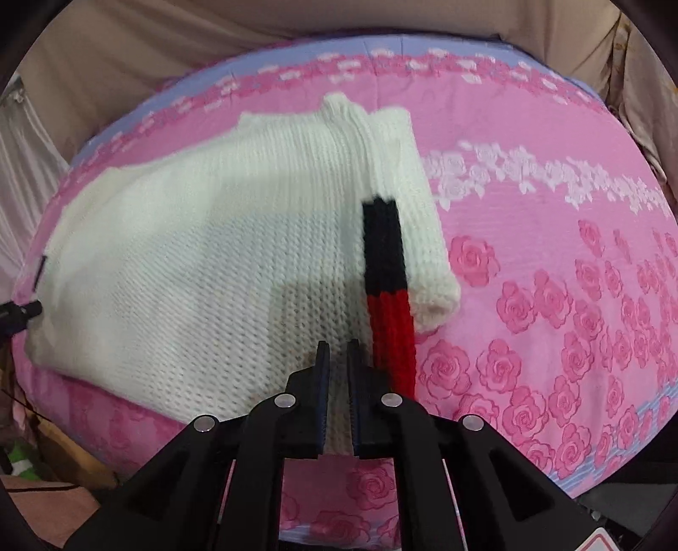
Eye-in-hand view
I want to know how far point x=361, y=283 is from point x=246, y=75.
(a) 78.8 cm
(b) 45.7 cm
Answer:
b
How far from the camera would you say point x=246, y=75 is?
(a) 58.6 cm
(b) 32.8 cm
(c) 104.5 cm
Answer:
b
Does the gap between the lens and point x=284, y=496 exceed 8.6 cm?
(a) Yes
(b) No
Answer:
a
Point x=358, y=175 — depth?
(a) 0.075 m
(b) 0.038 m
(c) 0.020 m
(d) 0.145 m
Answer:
d
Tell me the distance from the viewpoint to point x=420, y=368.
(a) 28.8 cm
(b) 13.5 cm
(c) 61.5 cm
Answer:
b
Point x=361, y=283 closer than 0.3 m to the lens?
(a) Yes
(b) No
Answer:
a
